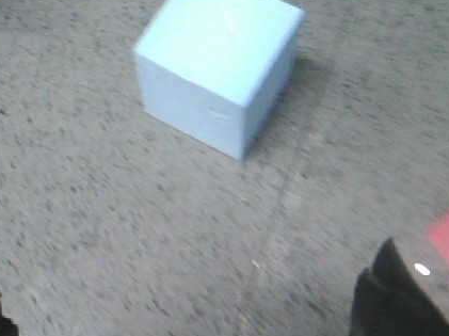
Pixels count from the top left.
**What distance is the blue block at 217,51 from the camera at? Tell me briefly.**
The blue block at 217,51 sits about 9.4 inches away.

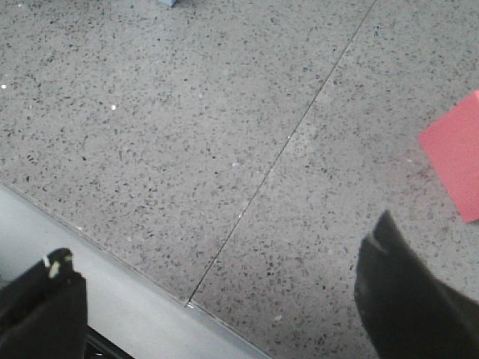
**What distance is the pink block from the camera at? Tell me briefly.**
The pink block sits about 9.6 inches away.

